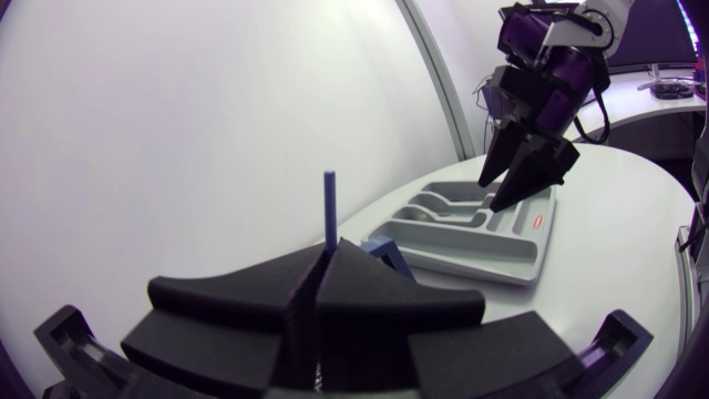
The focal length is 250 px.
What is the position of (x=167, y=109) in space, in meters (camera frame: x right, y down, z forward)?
(-0.463, -0.188, 0.522)

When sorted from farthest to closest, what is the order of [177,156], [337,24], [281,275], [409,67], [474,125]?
[474,125] > [409,67] > [337,24] > [177,156] > [281,275]

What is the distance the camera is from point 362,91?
90.3cm

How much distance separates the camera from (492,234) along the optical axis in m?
0.360

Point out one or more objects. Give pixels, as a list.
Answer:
- slim blue utensil handle (330, 211)

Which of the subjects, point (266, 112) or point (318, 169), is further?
point (318, 169)

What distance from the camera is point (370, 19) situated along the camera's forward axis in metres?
0.947

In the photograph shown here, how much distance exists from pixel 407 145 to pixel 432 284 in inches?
28.62

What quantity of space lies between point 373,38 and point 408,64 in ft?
0.715

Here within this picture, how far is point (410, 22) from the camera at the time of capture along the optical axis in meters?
0.768

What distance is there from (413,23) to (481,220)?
72.8 cm

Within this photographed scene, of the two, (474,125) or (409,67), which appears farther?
(474,125)

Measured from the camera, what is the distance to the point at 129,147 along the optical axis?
18.04 inches

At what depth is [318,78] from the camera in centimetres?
79.5

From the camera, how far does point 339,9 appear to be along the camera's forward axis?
0.852 m

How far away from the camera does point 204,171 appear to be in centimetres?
58.5

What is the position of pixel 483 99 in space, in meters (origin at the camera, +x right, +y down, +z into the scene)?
(0.922, -0.540, 1.416)

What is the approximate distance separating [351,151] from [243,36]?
0.534 m
